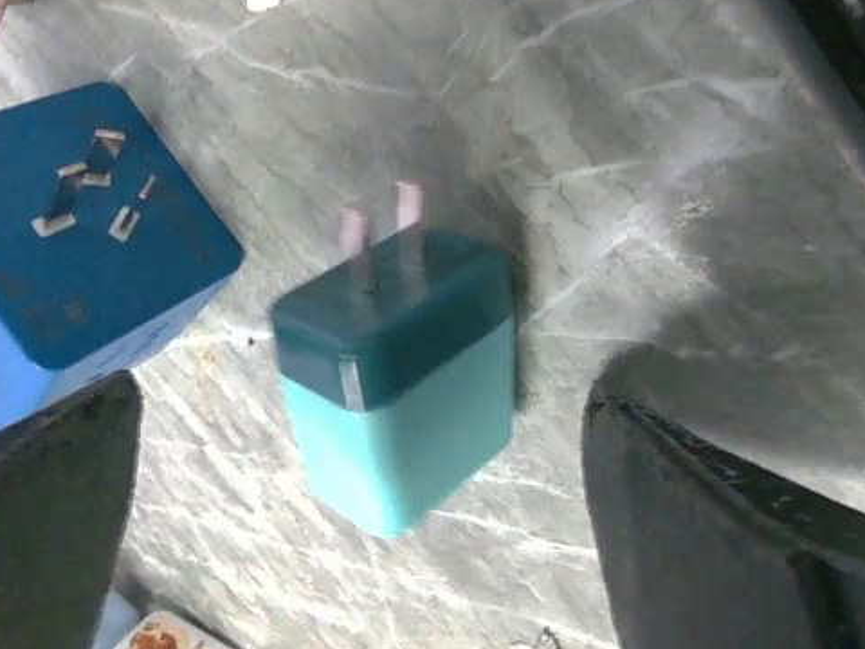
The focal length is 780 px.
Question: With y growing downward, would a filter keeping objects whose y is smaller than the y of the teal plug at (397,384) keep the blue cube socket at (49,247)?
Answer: yes

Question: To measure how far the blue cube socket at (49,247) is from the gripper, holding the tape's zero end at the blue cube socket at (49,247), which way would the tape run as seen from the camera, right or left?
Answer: right

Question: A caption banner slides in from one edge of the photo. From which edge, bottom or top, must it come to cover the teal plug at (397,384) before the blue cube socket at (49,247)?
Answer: bottom

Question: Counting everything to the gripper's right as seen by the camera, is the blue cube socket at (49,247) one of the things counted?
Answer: no

